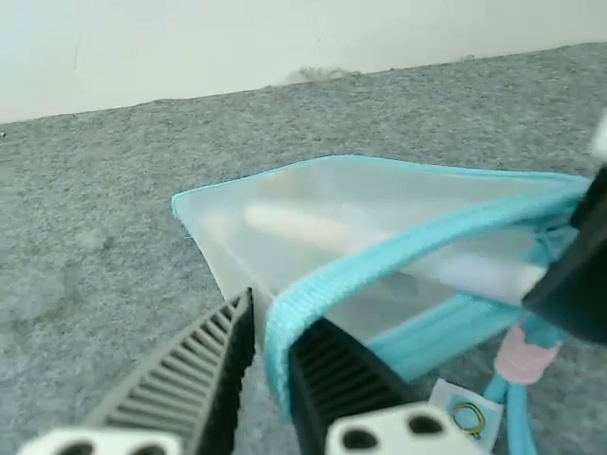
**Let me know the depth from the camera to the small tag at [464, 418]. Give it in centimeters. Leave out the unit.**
18.5

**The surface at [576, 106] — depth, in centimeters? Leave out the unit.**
35.2

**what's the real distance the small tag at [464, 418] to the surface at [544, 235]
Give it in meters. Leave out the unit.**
0.104

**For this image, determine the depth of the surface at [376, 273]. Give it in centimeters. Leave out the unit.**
10.4

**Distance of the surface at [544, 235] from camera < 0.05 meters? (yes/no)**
No.

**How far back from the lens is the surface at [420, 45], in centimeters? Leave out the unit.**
41.6

